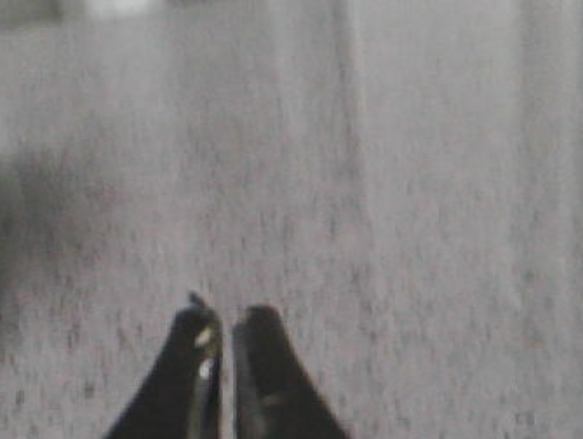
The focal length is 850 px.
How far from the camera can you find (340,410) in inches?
9.26

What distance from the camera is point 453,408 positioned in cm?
23.2

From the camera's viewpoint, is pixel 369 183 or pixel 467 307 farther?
pixel 369 183

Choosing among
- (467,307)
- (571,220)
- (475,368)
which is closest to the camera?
(475,368)

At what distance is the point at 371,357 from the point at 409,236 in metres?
0.07

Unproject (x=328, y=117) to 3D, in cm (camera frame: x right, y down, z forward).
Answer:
(1.8, -4.9, 40.7)

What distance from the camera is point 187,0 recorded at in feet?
2.07

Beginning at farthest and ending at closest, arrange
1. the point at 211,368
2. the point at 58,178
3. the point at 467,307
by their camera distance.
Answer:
the point at 58,178 → the point at 467,307 → the point at 211,368

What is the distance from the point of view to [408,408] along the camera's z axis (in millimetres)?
234

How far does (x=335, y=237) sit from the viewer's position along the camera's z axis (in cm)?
31.1

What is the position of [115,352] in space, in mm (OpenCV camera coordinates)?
(-54, 41, 264)

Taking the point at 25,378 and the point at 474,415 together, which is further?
the point at 25,378

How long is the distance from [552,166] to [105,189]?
18.3 cm

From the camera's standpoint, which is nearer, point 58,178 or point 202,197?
point 202,197

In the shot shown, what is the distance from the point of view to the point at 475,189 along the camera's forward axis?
13.04 inches

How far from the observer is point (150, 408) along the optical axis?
0.292ft

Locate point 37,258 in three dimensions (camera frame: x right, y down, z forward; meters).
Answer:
(-0.096, 0.015, 0.319)

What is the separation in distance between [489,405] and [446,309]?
0.04 metres

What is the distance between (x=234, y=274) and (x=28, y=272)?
0.08 m

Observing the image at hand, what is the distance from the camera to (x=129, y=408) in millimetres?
89

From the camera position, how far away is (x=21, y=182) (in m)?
0.38

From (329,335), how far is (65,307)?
0.09 metres

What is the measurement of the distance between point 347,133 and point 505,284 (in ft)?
0.43
